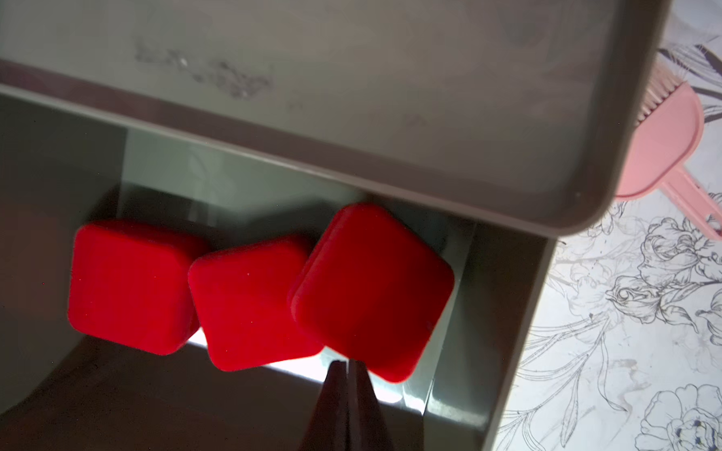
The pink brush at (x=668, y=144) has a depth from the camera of 273 mm.
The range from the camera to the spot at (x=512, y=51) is 75 mm.
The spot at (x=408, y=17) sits 76 mm from the camera.
